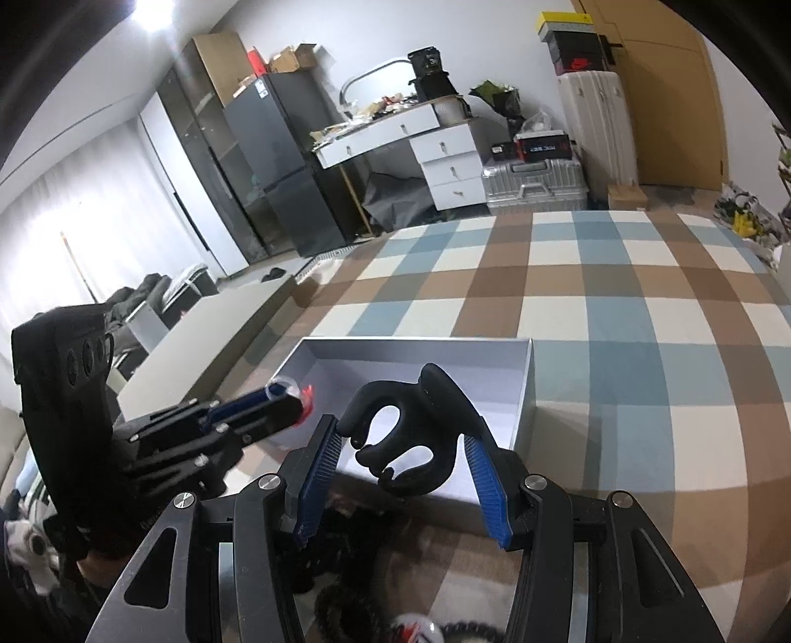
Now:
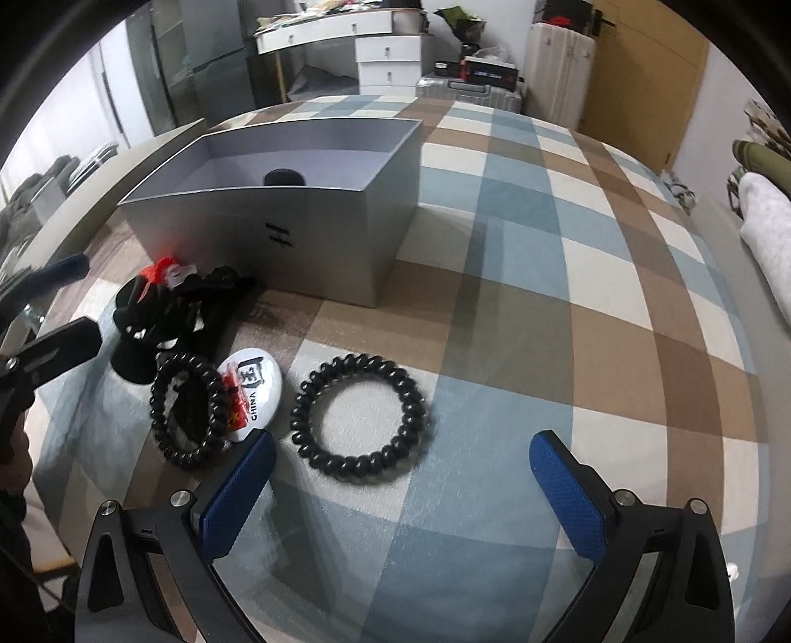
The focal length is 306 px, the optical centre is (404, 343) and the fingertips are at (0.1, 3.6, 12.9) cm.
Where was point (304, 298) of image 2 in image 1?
[445, 530]
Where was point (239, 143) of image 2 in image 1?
[347, 350]
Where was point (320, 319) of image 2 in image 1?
[462, 551]
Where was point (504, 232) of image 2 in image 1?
[617, 423]
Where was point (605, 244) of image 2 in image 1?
[708, 392]
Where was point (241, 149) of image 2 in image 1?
[353, 355]
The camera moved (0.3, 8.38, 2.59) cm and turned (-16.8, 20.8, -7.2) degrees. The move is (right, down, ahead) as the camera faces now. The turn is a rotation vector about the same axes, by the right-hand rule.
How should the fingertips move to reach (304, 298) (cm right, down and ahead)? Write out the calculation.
In image 1: (445, 530)
Lens distortion: too large to triangulate
Depth ≈ 15.2 cm
Right of the camera ≈ -5.2 cm
Down from the camera ≈ -2.3 cm
Offset = (right, down, depth) − fingertips = (-5.2, -2.3, 15.2) − (0.1, 3.6, 12.9) = (-5.3, -5.9, 2.3) cm
Would closing now pinch that exact spot? no
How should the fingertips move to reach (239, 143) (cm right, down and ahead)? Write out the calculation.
In image 1: (347, 350)
Lens distortion: too large to triangulate
Depth ≈ 17.1 cm
Right of the camera ≈ -12.7 cm
Down from the camera ≈ -15.4 cm
Offset = (right, down, depth) − fingertips = (-12.7, -15.4, 17.1) − (0.1, 3.6, 12.9) = (-12.8, -19.0, 4.2) cm
Would closing now pinch that exact spot? no
